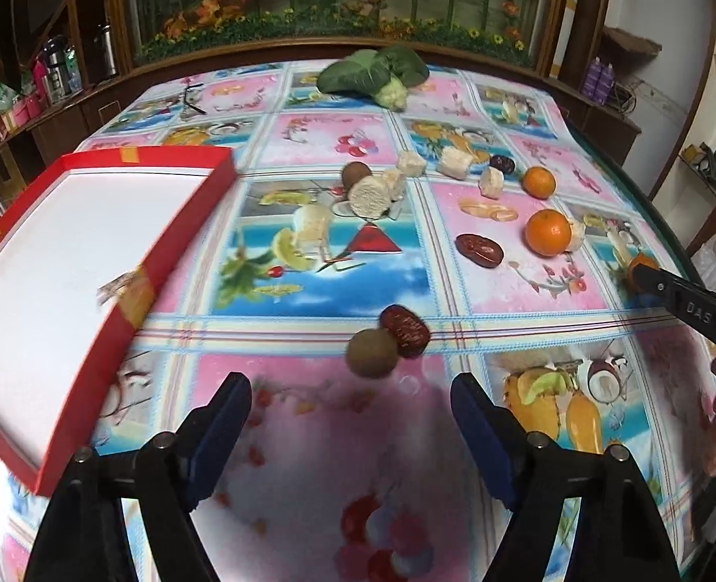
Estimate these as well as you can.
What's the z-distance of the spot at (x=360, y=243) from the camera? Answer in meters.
0.189
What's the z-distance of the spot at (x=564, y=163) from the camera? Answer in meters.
0.310
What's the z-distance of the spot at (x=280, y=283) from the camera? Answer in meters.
0.167
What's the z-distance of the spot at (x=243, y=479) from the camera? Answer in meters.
0.105
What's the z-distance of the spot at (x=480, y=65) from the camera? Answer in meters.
0.909
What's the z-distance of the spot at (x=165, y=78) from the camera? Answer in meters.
0.856
